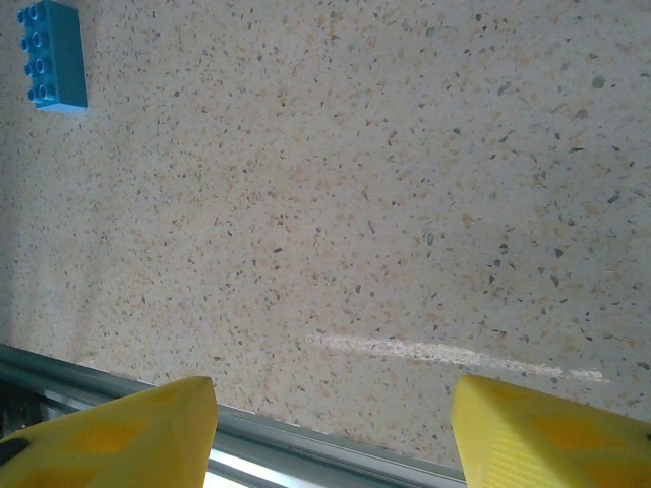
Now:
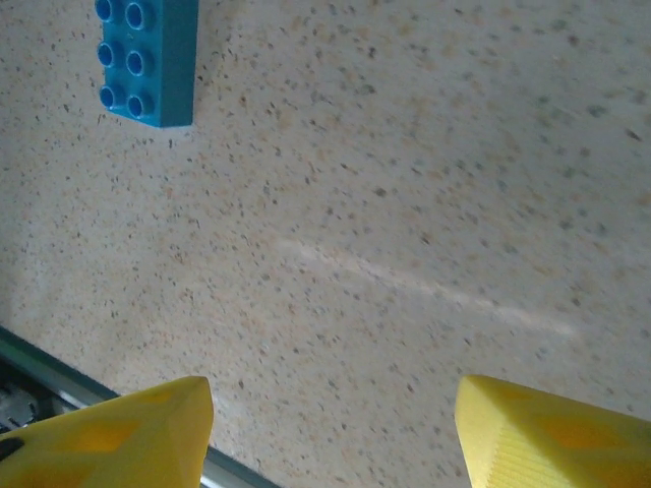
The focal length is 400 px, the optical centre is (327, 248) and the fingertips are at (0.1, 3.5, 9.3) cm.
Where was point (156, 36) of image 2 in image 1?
[49, 48]
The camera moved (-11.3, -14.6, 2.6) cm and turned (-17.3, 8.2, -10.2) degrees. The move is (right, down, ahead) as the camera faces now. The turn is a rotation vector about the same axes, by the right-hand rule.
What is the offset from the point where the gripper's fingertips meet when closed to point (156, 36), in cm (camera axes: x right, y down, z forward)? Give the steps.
In image 1: (49, 48)
Lens distortion: small
With the camera's turn undone = (49, 48) rotated by (17.3, -8.2, 10.2) degrees = (-76, -265)
Parallax in y = -265 − 36 = -301 px
Pixels from centre = -265 − 248 = -513 px
Depth = (focal length × move down − pixels from centre × move ahead) / parallax = (400 × (-14.6) − (-513) × 2.6) / (-301) = (-5840 − (-1333.8)) / (-301) = -4506.2 / (-301) = 15.0 cm
Right of the camera ≈ -6.5 cm
Down from the camera ≈ -8.1 cm
From the fingertips = (right, down, depth) − fingertips = (-6.5, -8.1, 15.0) − (0.1, 3.5, 9.3) = (-6.6, -11.6, 5.7) cm
If I closed now, would that point be between the fingertips? no
